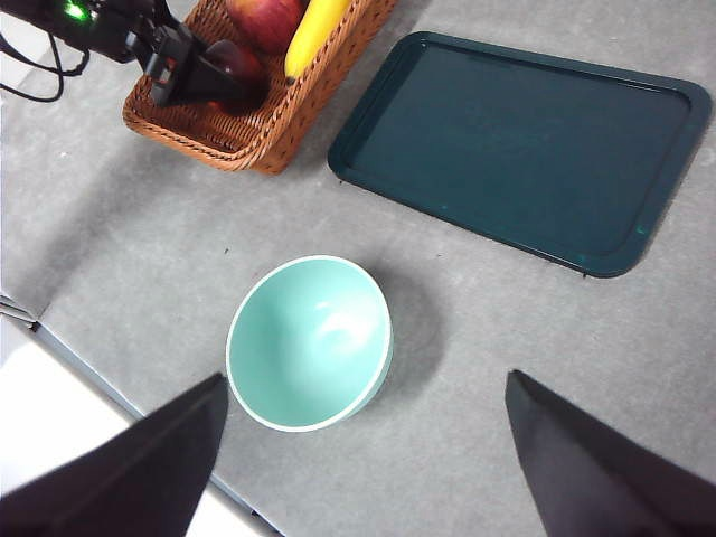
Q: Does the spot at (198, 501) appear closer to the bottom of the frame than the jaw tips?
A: Yes.
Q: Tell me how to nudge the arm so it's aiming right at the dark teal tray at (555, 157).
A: Move 0.141 m to the right and 0.012 m up to align with the dark teal tray.
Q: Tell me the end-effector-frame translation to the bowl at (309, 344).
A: The hand-frame displacement from the fingertips to the bowl at (309, 344) is 0.045 m to the left, 0.125 m down and 0.239 m forward.
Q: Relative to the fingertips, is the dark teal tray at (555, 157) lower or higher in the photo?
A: The dark teal tray at (555, 157) is higher in the photo.
